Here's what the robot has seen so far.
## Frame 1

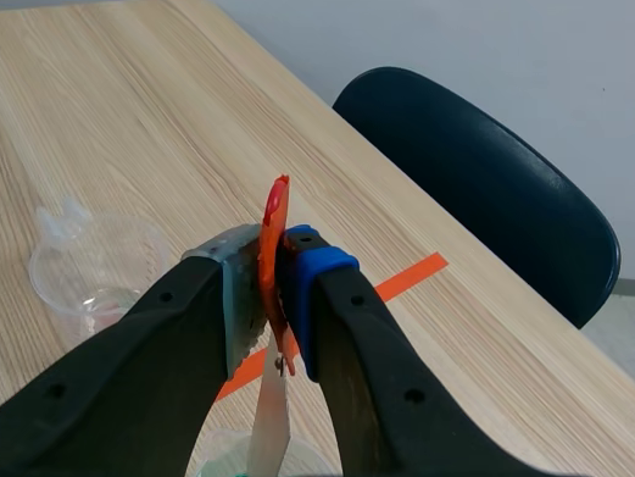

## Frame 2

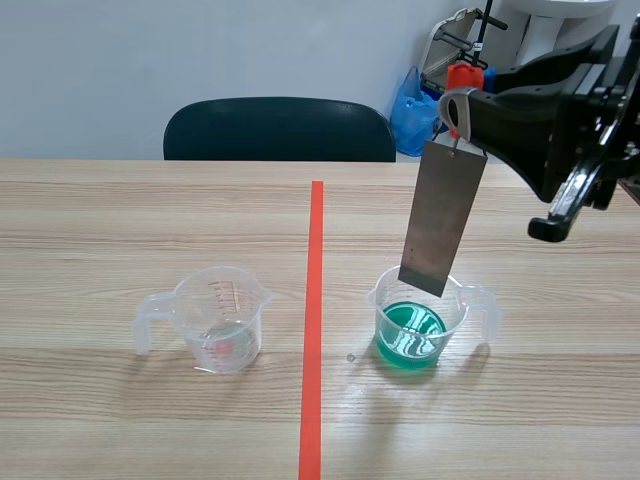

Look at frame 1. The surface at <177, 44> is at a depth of 710 mm.
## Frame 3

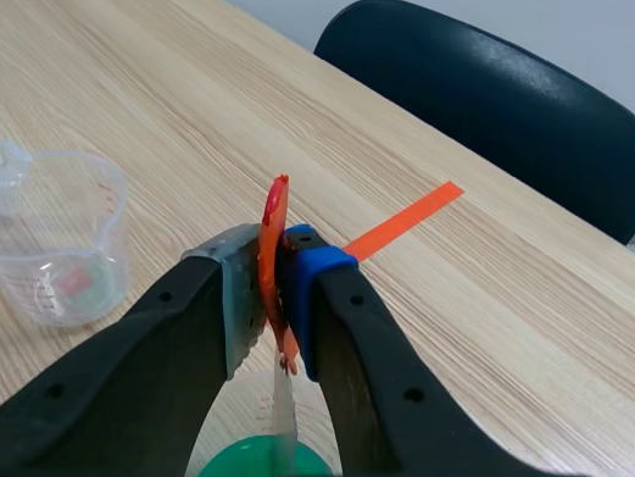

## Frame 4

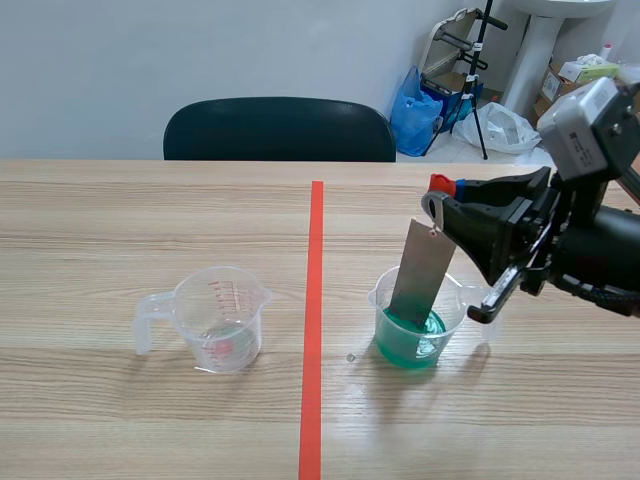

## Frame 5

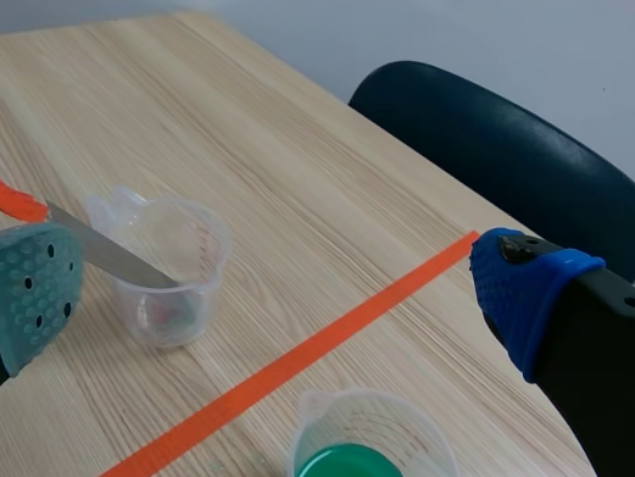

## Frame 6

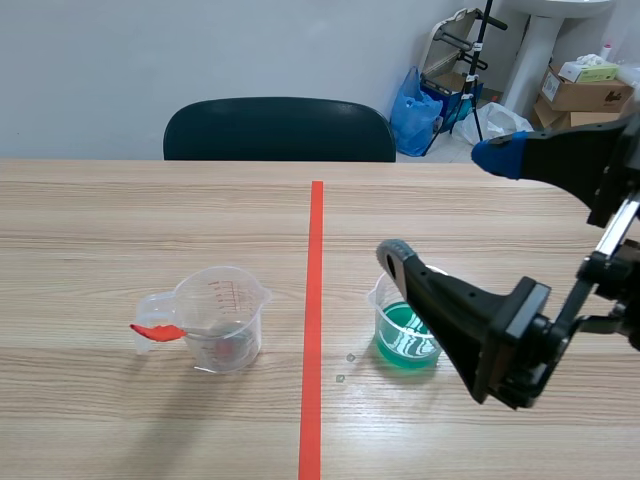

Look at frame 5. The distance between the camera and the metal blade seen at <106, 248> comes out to 328 mm.
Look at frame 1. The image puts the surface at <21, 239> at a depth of 438 mm.
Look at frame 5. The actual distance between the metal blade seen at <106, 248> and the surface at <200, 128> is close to 298 mm.
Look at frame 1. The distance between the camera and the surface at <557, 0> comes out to 845 mm.
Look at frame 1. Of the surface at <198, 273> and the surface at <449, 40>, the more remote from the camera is the surface at <449, 40>.
